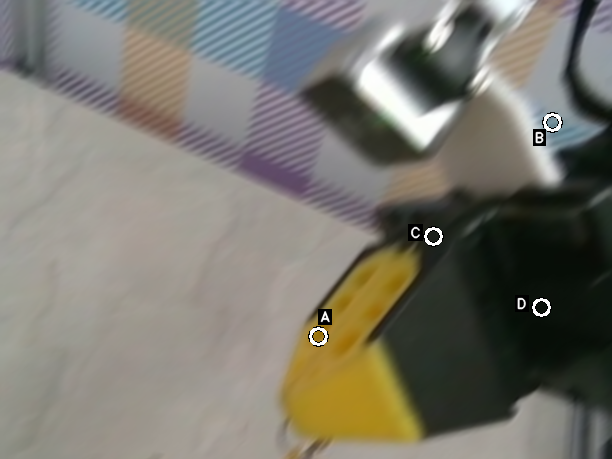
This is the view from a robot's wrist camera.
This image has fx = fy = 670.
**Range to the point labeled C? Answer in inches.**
~8.1 inches

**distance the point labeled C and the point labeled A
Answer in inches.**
~2.0 inches

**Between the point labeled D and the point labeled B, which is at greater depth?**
The point labeled B

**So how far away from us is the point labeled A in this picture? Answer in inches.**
~8.6 inches

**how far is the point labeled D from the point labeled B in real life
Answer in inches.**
~20.4 inches

